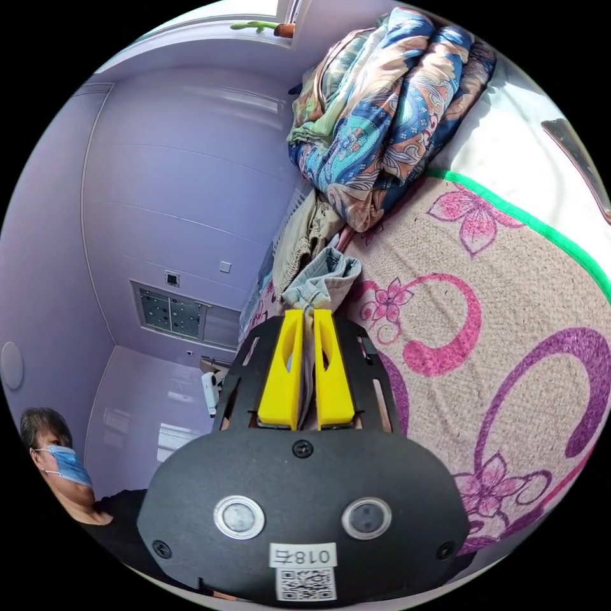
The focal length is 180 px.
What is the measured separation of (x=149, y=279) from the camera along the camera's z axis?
5.163ft

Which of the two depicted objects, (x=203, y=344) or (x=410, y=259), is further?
(x=203, y=344)

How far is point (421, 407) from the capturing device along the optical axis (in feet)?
0.516

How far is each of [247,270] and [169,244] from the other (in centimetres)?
85.5

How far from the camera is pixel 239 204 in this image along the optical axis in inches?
50.37

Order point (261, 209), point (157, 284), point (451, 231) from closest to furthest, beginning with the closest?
point (451, 231), point (261, 209), point (157, 284)

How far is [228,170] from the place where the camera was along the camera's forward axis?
1.069 meters

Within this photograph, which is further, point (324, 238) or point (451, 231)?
point (324, 238)

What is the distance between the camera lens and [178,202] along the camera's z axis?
3.730 ft

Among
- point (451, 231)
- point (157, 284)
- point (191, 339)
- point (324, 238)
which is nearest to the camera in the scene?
point (451, 231)

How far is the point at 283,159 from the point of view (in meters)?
1.082

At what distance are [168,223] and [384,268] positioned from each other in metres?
1.847

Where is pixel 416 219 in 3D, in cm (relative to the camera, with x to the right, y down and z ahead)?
(16.4, -13.7, 22.1)

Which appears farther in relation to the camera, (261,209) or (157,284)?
(157,284)

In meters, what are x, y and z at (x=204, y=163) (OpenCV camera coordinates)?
(-0.805, -1.153, 0.981)

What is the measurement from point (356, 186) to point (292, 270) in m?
0.269

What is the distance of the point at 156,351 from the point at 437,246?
3.688 m

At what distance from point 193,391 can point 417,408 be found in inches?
137.94

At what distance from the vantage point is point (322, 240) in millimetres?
403

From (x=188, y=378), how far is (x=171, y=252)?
233.8 cm

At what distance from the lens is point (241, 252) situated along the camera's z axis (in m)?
1.584

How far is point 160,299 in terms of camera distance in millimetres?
1799

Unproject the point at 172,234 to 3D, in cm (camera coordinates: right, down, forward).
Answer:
(-127.1, -71.6, 131.7)
